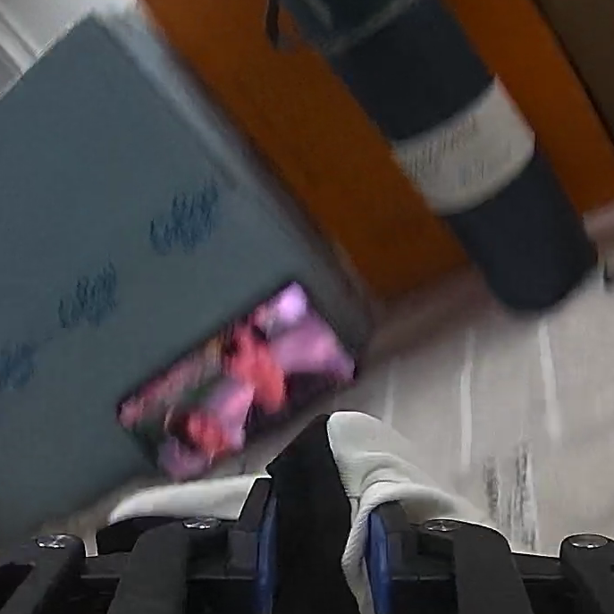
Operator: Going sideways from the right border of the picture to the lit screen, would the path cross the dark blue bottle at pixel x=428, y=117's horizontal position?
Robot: yes
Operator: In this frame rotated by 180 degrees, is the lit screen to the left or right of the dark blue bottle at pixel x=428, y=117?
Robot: right
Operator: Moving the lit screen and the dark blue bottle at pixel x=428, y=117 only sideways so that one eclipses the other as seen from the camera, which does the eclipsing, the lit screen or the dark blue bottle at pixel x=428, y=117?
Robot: the dark blue bottle
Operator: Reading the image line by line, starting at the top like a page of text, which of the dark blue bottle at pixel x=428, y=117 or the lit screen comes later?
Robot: the lit screen
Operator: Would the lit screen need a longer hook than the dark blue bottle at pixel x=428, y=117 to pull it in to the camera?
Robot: yes
